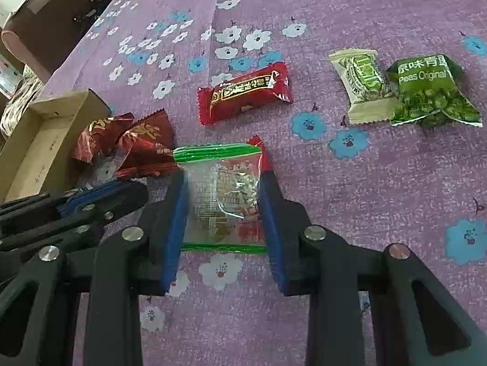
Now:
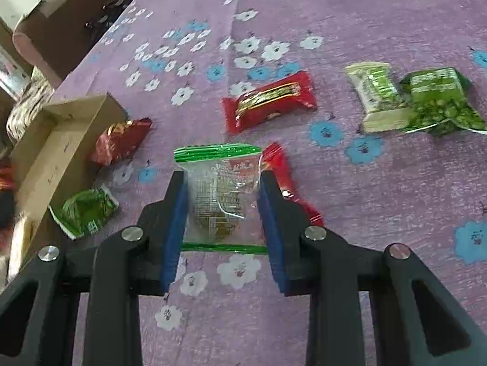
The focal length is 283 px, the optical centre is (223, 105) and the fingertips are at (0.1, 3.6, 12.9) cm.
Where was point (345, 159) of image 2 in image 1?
[328, 153]
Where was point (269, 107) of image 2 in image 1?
[243, 99]
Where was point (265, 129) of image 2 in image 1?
[245, 122]
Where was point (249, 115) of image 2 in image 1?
[221, 107]
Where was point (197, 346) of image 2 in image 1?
[181, 348]
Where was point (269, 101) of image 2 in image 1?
[243, 93]
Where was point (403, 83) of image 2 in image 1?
[390, 71]
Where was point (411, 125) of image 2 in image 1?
[398, 117]
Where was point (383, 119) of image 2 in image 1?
[369, 110]
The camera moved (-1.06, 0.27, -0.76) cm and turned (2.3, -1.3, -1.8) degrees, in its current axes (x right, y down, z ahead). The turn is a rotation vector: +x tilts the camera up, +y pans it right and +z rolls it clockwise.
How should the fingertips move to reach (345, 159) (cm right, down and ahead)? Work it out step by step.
In image 1: (328, 153)
Lens distortion: too large to triangulate
Estimated depth ≈ 15.8 cm
Right of the camera ≈ 7.3 cm
Down from the camera ≈ 3.3 cm
From the fingertips = (right, down, depth) − fingertips = (7.3, 3.3, 15.8) − (0.1, 3.6, 12.9) = (7.2, -0.3, 2.9) cm
Between the fingers? no
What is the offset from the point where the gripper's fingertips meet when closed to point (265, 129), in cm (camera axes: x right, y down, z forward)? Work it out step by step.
In image 1: (245, 122)
Lens distortion: small
With the camera's turn undone = (245, 122) rotated by (-2.3, 1.3, 1.8) degrees = (251, 134)
Shift in x = 251 − 265 = -14 px
Pixels from centre = 251 − 223 = 28 px
Depth = (focal length × move right − pixels from centre × move ahead) / shift = (283 × (-1.06) − 28 × (-0.76)) / (-14) = (-299.98 − (-21.28)) / (-14) = -278.7 / (-14) = 19.9 cm
Right of the camera = (x − centre x) × depth / focal length = (265 − 223) × 19.9 / 283 = 3.0 cm
Down from the camera = (y − centre y) × depth / focal length = (129 − 105) × 19.9 / 283 = 1.7 cm
From the fingertips = (right, down, depth) − fingertips = (3.0, 1.7, 19.9) − (0.1, 3.6, 12.9) = (2.9, -1.9, 7.0) cm
Between the fingers? no
